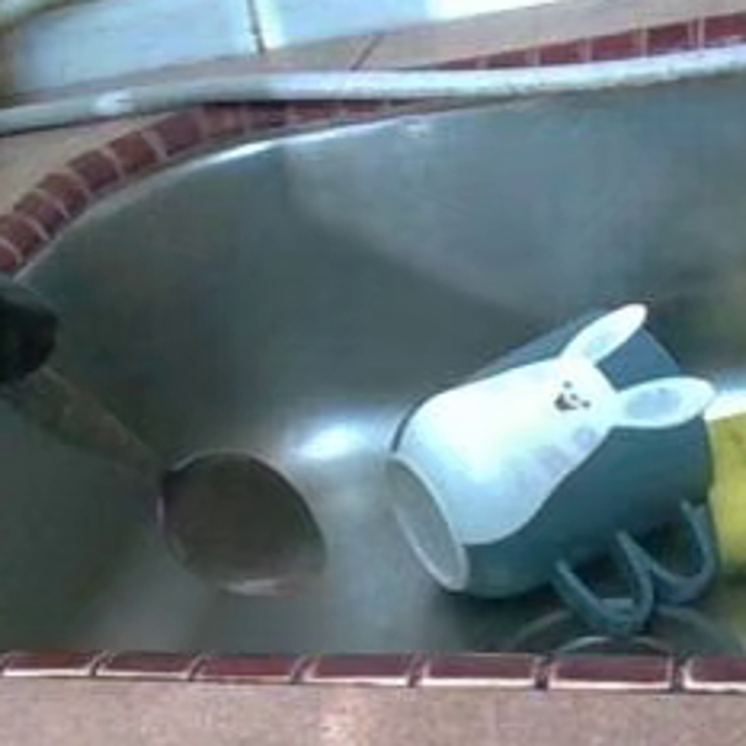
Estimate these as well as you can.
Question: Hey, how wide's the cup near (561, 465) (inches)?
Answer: 4.1 in

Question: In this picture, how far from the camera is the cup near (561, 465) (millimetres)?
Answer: 421 mm

